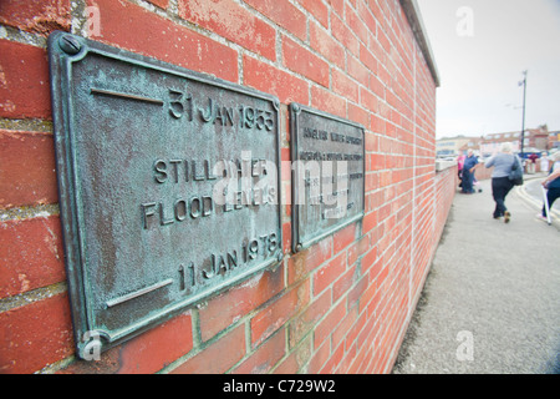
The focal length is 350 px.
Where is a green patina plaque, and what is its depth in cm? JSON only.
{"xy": [158, 185], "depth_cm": 43.8}
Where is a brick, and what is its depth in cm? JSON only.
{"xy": [239, 302], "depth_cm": 51.5}
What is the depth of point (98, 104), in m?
0.411
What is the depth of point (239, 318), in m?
0.516
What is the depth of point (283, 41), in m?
0.545
